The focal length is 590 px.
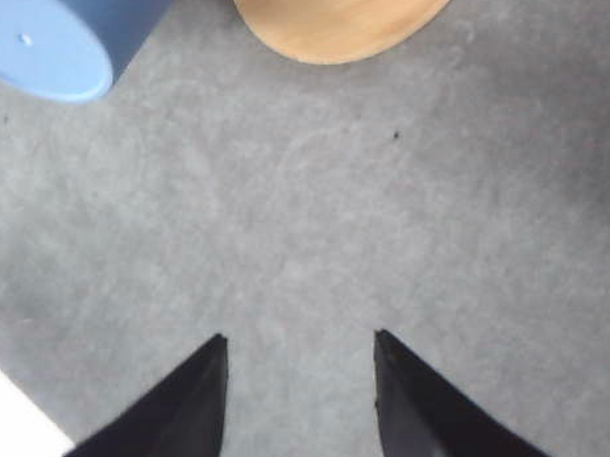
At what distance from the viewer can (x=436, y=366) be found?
0.907 feet

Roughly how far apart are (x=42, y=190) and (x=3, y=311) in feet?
0.293

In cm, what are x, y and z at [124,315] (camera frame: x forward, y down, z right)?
(36.5, 5.3, -11.0)

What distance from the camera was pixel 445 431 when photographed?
8.6cm

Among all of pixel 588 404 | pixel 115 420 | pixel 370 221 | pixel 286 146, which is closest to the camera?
pixel 115 420

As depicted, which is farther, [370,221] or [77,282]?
[77,282]

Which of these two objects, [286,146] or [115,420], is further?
[286,146]

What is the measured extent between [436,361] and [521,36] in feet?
0.502

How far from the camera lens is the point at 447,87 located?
284 millimetres

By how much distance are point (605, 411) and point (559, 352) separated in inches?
1.09

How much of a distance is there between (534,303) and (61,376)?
29.1 centimetres

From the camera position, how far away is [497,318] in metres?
0.266

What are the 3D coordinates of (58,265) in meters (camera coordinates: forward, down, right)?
(0.395, 0.024, -0.163)

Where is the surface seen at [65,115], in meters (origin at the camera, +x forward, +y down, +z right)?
(0.405, -0.078, -0.164)

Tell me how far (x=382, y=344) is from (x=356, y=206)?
186 mm

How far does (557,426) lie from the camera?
25.2 centimetres

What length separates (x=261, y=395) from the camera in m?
0.317

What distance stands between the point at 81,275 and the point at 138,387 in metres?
0.084

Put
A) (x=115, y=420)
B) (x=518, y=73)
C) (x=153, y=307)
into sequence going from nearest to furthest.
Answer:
(x=115, y=420)
(x=518, y=73)
(x=153, y=307)

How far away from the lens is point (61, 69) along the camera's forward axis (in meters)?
0.197

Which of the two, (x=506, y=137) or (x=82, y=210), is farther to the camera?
(x=82, y=210)

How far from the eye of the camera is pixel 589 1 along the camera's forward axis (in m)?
0.258

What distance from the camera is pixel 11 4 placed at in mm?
175
